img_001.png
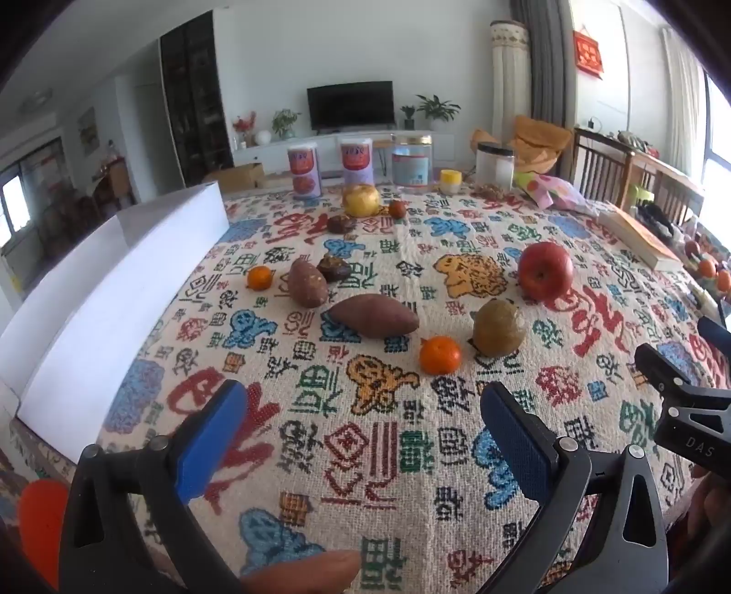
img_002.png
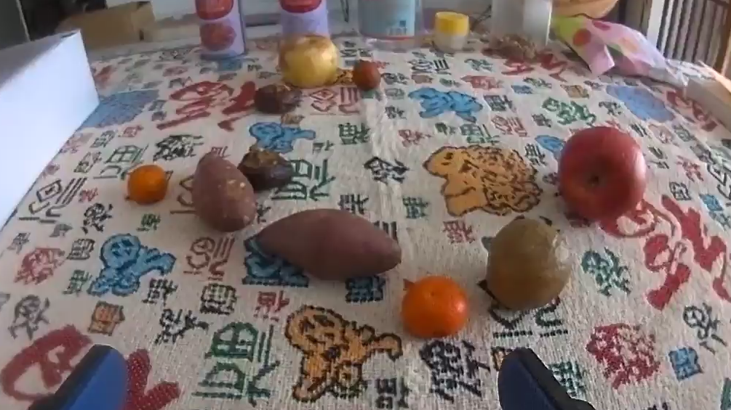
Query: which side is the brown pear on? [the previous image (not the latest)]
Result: right
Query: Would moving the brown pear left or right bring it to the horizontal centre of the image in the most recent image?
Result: left
